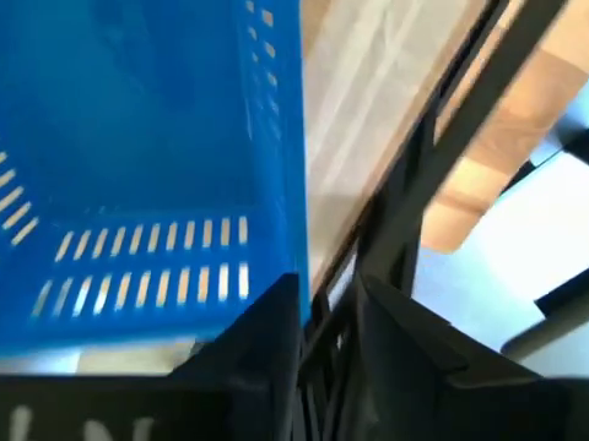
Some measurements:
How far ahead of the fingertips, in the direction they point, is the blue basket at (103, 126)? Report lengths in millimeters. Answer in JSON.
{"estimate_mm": 173}
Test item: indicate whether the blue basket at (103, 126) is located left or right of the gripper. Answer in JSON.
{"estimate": "left"}
